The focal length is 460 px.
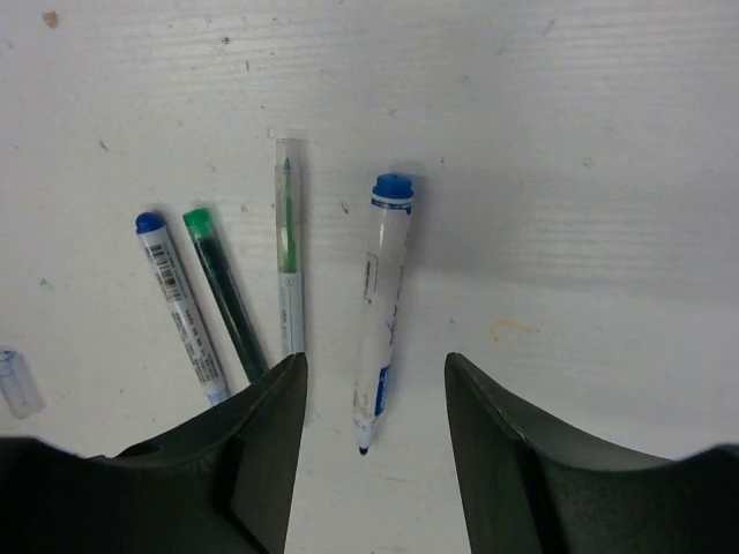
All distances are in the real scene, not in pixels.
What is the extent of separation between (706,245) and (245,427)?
6.52 inches

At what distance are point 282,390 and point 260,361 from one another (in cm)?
11.7

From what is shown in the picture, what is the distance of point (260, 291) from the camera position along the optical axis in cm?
20.5

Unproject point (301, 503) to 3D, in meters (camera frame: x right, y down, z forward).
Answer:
(-0.045, 0.129, 0.265)

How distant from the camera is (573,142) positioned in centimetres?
15.4

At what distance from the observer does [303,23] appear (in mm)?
154

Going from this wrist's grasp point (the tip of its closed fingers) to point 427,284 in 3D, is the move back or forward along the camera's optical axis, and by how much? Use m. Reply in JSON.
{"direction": "forward", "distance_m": 0.038}

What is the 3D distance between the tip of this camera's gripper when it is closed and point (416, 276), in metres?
0.046

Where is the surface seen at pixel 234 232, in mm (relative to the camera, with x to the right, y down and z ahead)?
(-61, -22, 194)

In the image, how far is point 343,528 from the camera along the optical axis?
26.7cm

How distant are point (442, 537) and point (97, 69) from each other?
0.920 ft

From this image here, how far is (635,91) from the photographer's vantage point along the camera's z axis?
0.144 metres

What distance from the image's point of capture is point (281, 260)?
18.7 centimetres

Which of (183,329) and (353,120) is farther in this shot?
(183,329)

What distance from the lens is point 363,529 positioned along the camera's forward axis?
264mm

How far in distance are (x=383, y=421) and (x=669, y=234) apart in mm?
147

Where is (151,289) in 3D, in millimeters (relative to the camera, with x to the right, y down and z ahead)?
(-108, 2, 216)

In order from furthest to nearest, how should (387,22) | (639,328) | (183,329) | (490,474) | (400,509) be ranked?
(400,509)
(183,329)
(639,328)
(387,22)
(490,474)

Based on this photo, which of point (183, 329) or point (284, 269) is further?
point (183, 329)

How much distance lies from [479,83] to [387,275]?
76mm

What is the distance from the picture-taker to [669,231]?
0.160m

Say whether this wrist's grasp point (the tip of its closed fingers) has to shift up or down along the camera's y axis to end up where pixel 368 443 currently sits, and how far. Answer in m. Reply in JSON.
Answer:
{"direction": "down", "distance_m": 0.062}

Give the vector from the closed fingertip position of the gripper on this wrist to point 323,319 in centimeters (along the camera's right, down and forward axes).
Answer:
(-2.3, -0.2, 5.5)

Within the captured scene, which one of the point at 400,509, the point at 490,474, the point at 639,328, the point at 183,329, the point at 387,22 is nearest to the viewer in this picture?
the point at 490,474

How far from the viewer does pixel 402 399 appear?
0.216 m

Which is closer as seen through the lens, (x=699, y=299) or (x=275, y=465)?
(x=275, y=465)

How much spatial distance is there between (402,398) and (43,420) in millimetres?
230
